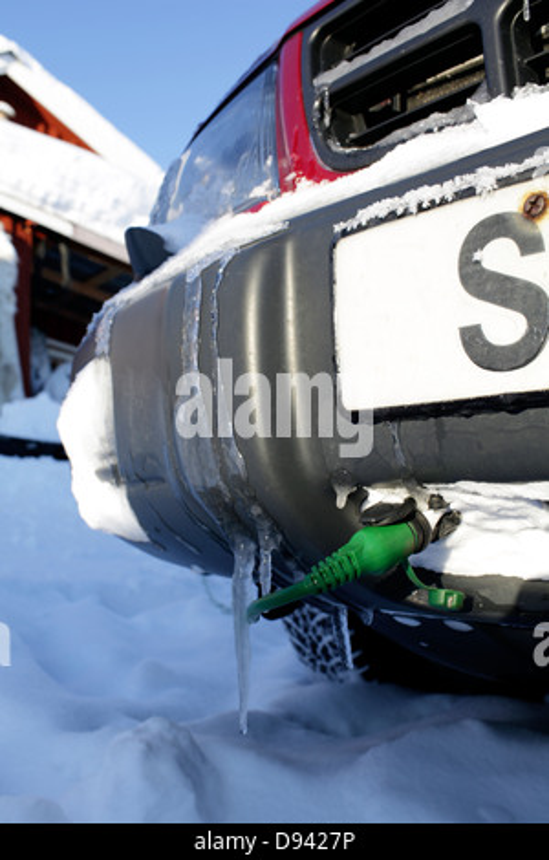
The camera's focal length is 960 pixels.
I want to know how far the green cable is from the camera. 61.3 cm
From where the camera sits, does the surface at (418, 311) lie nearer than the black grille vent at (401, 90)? Yes
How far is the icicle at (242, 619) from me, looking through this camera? 73.6 cm
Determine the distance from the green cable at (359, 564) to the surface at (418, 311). 16.3 cm
